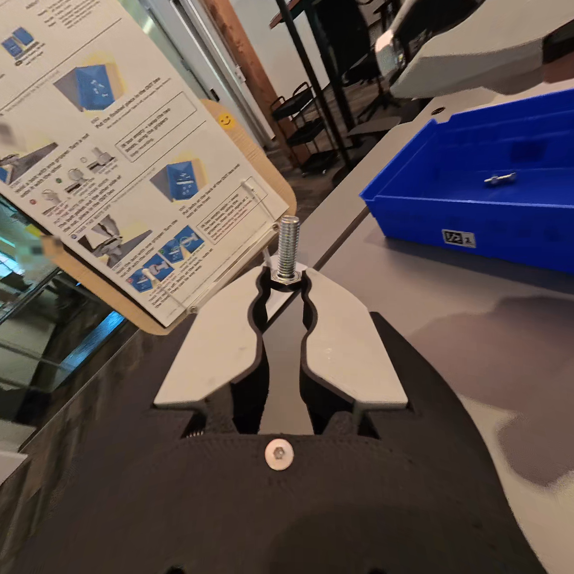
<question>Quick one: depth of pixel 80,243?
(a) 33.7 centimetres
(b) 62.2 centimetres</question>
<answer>(a)</answer>
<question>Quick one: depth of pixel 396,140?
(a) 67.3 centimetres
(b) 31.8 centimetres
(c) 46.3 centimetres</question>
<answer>(a)</answer>
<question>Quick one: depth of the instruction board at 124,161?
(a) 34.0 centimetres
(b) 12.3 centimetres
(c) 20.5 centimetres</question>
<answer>(a)</answer>
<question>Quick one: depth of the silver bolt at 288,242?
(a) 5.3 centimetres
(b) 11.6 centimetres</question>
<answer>(b)</answer>
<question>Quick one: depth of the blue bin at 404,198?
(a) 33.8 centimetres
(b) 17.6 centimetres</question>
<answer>(a)</answer>
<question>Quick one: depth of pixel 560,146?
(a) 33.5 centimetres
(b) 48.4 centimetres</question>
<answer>(a)</answer>
